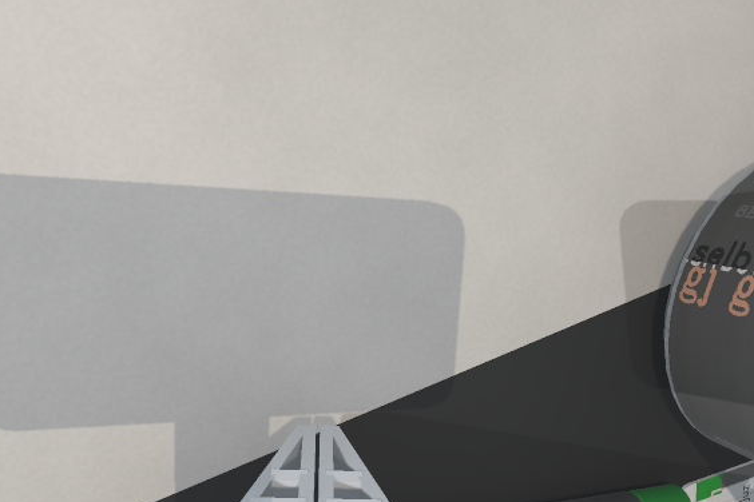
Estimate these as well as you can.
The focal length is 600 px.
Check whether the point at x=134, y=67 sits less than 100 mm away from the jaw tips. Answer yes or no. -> yes
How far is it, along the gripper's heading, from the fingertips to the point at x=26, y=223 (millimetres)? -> 5 mm
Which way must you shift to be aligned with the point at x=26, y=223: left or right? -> left
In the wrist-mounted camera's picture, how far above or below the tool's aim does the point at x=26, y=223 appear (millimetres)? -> up 40 mm
